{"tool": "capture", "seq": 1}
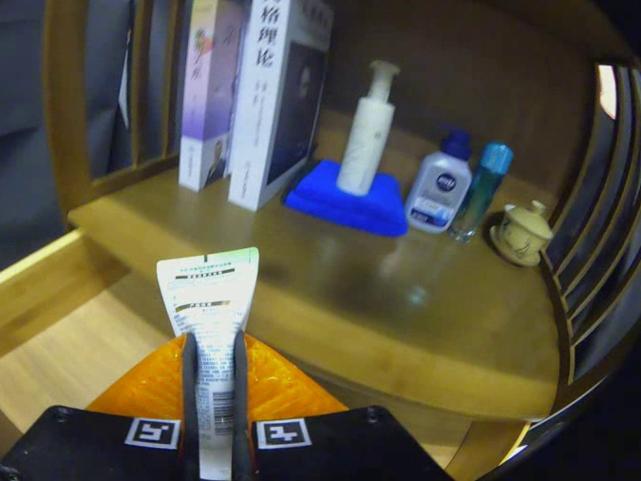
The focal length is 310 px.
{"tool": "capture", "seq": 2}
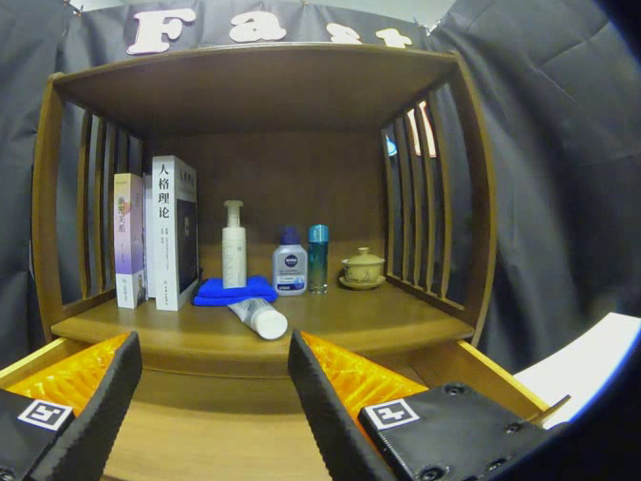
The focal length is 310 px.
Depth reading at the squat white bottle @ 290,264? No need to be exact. about 54cm
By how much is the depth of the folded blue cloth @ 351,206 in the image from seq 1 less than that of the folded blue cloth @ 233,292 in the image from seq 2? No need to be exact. 15cm
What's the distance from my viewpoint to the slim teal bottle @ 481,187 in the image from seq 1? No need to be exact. about 33cm
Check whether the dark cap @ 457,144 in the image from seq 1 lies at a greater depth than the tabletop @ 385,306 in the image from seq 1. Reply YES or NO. YES
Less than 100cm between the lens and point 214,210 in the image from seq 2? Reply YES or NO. YES
